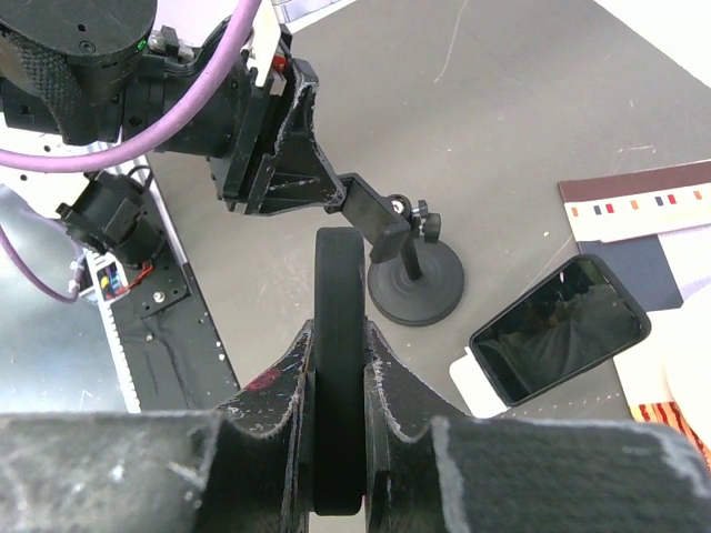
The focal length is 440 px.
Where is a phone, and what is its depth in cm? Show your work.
Position in the image: (579, 319)
Endpoints: (530, 291), (583, 371)
Size in the image = √((583 − 530)² + (371 − 291)²) = 96 px
Real size ≈ 7.3 cm
Depth = focal length × real size ÷ size in the image = 440 × 7.3 ÷ 96 = 33.5 cm
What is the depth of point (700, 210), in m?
0.495
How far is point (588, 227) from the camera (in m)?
0.508
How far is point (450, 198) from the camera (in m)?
0.555
